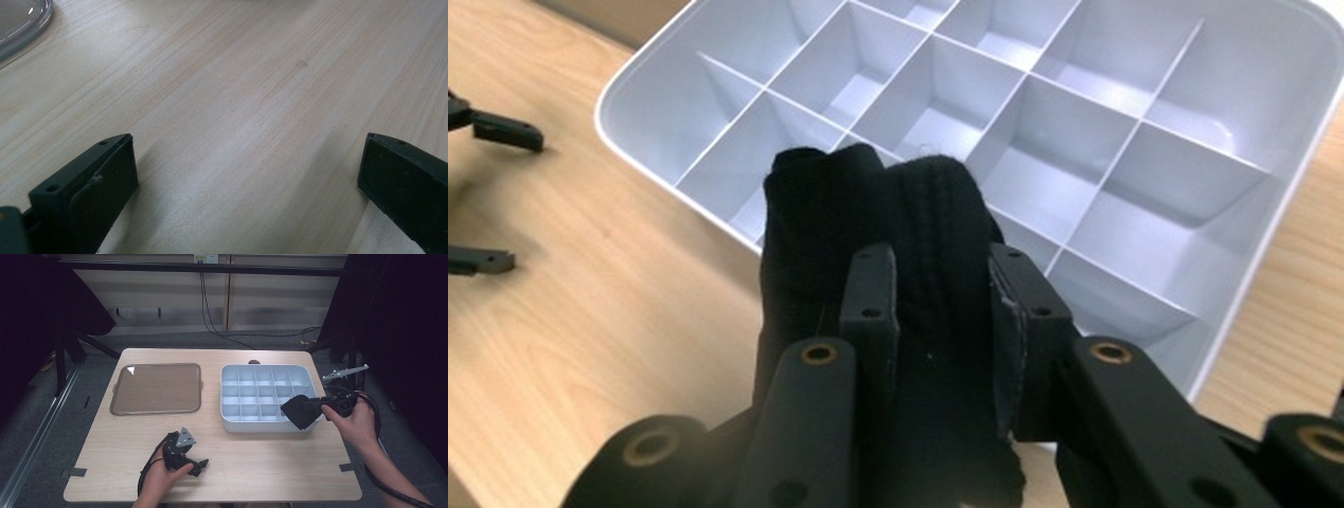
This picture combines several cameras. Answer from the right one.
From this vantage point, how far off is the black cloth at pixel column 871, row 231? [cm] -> Approximately 10.3 cm
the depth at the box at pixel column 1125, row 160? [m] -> Approximately 0.243 m
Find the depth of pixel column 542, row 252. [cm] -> Approximately 30.9 cm
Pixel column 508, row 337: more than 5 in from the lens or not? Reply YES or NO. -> YES
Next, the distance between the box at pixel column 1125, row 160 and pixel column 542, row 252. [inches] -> Approximately 14.6 in
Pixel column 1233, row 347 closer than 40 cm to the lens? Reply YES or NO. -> YES
